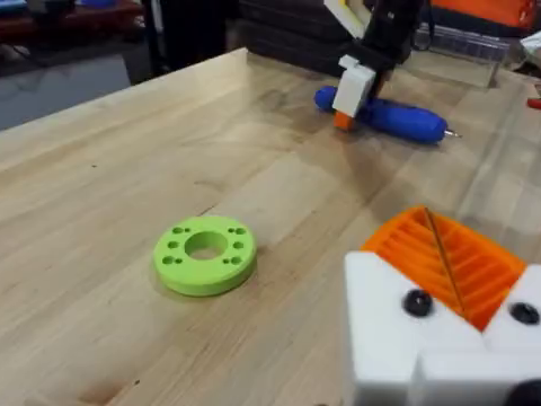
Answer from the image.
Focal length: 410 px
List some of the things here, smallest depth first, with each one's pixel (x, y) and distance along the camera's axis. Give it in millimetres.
1. green plastic ring: [233, 245]; 377 mm
2. black plastic case: [301, 33]; 758 mm

